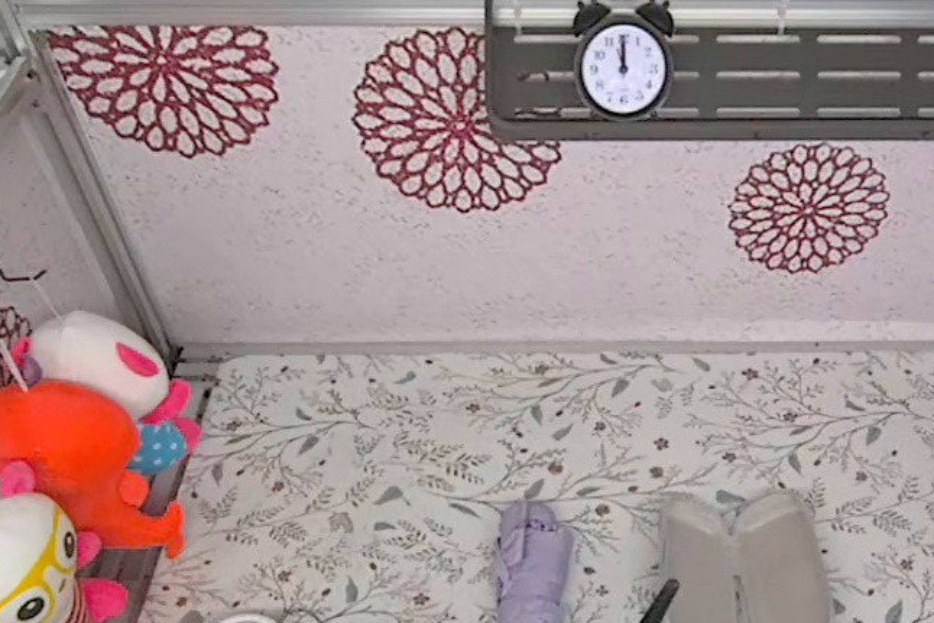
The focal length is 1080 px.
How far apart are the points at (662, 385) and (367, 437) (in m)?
0.331
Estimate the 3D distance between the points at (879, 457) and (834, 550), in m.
0.135
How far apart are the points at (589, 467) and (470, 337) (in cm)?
25.6
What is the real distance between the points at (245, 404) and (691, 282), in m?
0.518
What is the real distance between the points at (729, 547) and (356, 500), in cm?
38.6
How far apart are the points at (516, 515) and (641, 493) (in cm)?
14.8
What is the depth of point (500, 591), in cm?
99.6
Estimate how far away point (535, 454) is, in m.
1.147
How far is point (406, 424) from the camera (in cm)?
117.9
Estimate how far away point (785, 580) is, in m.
1.048
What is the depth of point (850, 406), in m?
1.194
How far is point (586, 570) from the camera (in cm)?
105.2
